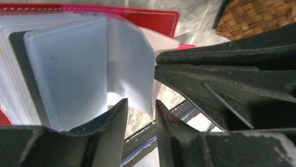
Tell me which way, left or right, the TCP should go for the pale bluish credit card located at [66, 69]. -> Left.
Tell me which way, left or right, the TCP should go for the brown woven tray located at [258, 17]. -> Right.
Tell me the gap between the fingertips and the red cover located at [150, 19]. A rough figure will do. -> ~8 centimetres.
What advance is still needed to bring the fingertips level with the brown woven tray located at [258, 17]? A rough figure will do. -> ~11 centimetres.
